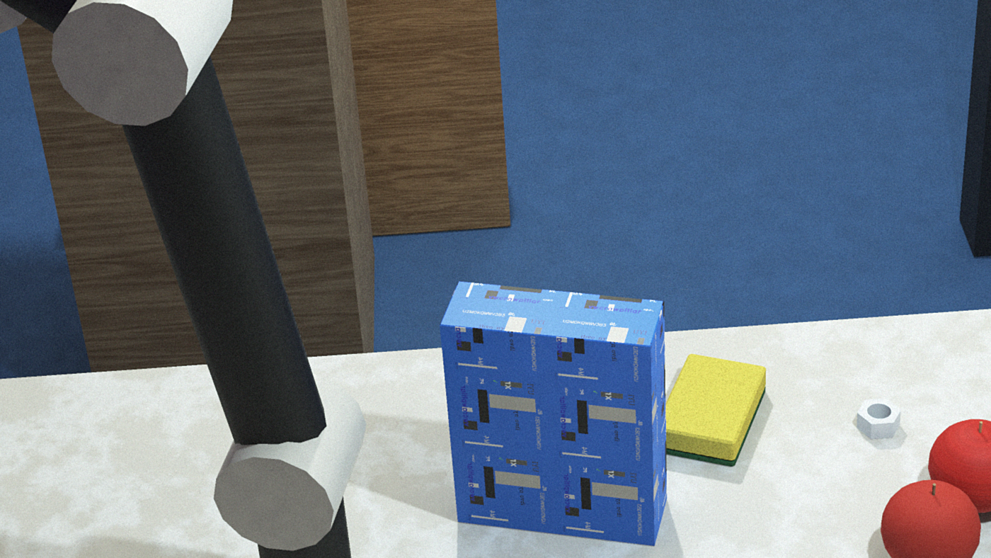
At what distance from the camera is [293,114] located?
252.9 centimetres

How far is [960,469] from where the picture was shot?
168.7 cm

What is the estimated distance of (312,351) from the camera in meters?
2.737

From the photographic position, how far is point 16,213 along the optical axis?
10.836ft

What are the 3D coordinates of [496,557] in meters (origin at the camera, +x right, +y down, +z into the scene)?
(0.001, 0.224, 1.717)

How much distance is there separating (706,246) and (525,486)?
4.787 ft

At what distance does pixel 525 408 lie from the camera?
166.3cm

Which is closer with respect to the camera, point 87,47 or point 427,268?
point 87,47

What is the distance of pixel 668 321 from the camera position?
9.791 ft

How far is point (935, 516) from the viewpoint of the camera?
5.348 ft

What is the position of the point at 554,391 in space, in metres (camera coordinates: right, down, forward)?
(0.046, 0.087, 1.646)

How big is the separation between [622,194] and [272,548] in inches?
69.58

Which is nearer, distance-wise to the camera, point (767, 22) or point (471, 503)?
point (471, 503)

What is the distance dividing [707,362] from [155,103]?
684 mm

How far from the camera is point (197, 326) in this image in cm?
146.7

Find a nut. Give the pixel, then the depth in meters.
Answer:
(878,418), 1.828 meters

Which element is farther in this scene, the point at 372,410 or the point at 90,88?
the point at 372,410

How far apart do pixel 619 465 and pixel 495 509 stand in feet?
0.399
